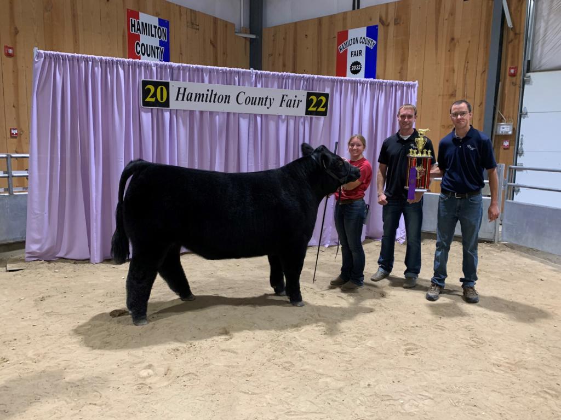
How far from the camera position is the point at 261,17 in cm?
838

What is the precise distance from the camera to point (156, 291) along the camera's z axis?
3684 mm

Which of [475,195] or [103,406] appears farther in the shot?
[475,195]

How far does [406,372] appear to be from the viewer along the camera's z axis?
2.39 meters

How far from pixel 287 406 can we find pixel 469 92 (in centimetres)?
593

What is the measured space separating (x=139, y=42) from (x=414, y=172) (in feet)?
17.4

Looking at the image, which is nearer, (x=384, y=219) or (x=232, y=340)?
(x=232, y=340)

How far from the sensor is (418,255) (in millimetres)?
3910

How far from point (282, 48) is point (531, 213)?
18.2ft

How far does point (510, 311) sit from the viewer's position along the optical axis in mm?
3361

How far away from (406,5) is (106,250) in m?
6.03

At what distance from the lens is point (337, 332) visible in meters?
2.90

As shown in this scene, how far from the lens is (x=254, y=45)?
28.1 feet

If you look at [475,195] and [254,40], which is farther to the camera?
[254,40]

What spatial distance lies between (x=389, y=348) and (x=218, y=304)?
139cm

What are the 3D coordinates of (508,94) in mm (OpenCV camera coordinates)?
(3419, -1736, 6133)

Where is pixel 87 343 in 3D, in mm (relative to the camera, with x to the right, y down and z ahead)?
(-1263, 873, 2678)

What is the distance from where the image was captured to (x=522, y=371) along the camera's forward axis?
2426 millimetres

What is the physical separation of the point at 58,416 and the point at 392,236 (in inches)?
119

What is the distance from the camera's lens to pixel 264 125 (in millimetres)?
5184

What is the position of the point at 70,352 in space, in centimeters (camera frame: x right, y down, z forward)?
(-130, 89, 254)

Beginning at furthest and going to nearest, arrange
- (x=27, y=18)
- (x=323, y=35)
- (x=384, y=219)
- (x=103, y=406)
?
1. (x=323, y=35)
2. (x=27, y=18)
3. (x=384, y=219)
4. (x=103, y=406)

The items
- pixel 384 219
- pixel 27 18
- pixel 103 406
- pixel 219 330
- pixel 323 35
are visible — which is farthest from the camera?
pixel 323 35
